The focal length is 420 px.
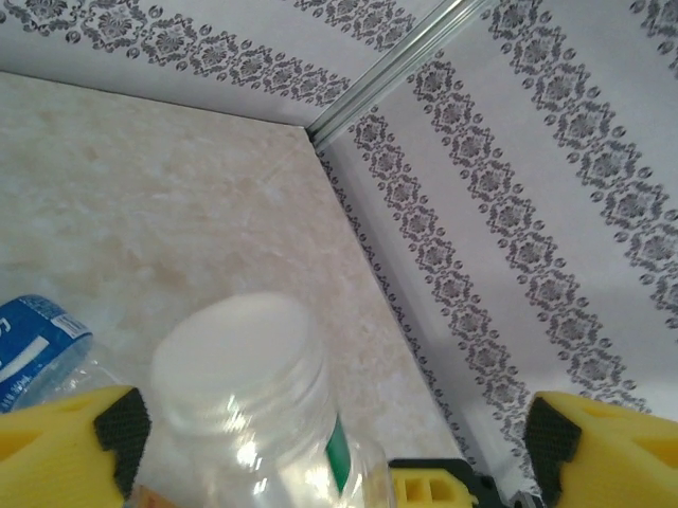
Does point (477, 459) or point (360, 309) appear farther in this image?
point (477, 459)

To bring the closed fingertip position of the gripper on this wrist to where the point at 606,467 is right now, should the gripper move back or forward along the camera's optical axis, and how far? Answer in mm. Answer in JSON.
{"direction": "back", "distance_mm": 26}

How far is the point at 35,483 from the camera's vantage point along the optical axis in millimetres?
61

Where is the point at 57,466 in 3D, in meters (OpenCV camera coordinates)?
(-0.044, 0.033, 0.066)

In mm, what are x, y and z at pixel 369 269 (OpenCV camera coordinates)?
(58, 19, 656)

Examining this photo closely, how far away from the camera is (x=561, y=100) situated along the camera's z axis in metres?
0.542

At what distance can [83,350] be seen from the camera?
0.930 ft

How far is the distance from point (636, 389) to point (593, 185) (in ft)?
0.886

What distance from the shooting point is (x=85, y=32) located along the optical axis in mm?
396

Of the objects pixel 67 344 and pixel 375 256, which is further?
pixel 375 256

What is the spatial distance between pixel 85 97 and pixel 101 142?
0.055 meters

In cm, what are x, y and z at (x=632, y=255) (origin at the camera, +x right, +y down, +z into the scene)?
(37.8, -0.2, 51.8)

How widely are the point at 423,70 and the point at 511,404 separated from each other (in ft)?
1.754

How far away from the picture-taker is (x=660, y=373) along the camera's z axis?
51.5 cm

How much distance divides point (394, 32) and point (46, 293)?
557mm

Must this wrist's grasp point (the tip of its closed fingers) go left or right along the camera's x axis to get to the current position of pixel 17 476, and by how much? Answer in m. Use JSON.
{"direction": "left", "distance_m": 0.045}

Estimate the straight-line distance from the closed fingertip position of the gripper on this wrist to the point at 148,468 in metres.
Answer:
0.293

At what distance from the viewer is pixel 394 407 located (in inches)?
21.74

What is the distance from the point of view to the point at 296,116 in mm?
703

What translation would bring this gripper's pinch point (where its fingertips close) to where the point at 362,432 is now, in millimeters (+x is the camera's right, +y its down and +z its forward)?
(36, 173, 397)

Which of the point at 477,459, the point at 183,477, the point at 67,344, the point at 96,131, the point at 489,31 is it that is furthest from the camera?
the point at 477,459

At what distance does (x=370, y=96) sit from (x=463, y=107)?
157 mm

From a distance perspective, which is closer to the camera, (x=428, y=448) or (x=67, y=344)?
(x=67, y=344)

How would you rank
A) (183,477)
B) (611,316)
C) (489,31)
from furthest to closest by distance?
(489,31), (611,316), (183,477)

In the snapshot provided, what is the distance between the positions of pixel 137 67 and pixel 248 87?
15.8 centimetres

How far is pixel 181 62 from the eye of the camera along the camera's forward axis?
48.3 centimetres

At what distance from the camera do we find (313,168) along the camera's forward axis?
671 mm
